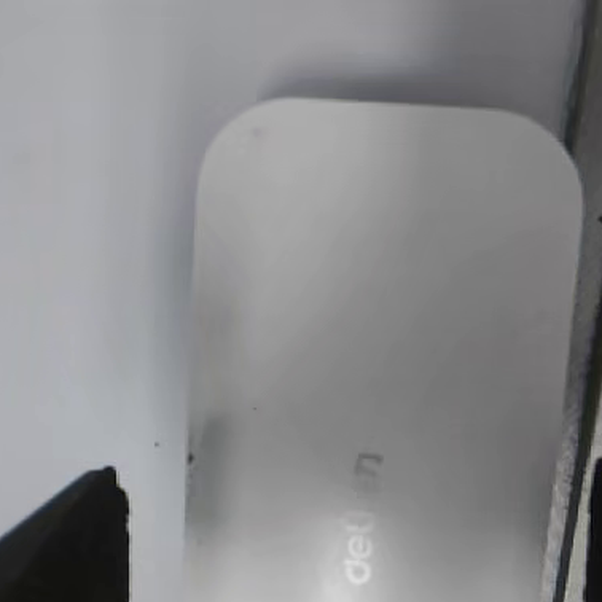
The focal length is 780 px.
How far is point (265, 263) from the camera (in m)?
0.135
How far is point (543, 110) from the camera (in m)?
0.149
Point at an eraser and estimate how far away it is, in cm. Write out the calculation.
Pixel: (383, 430)
Endpoints: (192, 429), (558, 439)
Span in the image = sqrt((558 - 192)^2 + (439 - 429)^2) = 366 px
Actual span ≈ 6.4 cm
Depth = focal length * actual span / span in the image = 780 * 6.4 / 366 = 13.6 cm
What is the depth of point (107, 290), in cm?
16.8
